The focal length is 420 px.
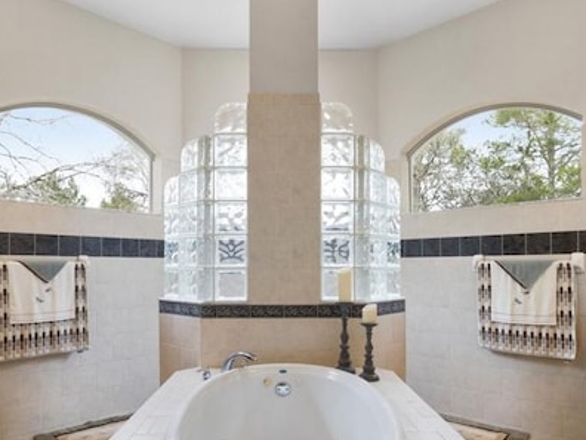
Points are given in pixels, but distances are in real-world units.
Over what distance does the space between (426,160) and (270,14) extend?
5.67 feet

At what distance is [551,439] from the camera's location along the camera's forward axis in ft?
8.65

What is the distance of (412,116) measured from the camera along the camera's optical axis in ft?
11.5

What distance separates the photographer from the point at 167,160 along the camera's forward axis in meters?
3.49

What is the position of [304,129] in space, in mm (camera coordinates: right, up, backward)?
(62, 521, -2501)

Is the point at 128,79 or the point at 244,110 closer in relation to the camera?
the point at 244,110

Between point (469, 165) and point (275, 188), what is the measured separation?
1.72 metres

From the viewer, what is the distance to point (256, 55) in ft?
8.38

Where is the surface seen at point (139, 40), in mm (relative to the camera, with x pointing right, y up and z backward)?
(-1228, 1418, -3442)

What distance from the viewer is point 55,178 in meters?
3.07

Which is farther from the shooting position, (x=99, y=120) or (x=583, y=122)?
(x=99, y=120)

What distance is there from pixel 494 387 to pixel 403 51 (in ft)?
8.94

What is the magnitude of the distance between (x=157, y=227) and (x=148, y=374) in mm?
1174

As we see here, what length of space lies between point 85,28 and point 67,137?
798 mm

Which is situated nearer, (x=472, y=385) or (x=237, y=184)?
(x=237, y=184)

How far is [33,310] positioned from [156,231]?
105cm

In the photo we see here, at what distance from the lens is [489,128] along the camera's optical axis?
3271 mm

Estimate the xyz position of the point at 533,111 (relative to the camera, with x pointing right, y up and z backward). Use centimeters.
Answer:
(172, 76, -309)

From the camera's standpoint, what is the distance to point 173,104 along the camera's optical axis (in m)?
3.59

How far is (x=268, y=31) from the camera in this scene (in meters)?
2.54

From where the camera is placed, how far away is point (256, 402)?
2.01 meters
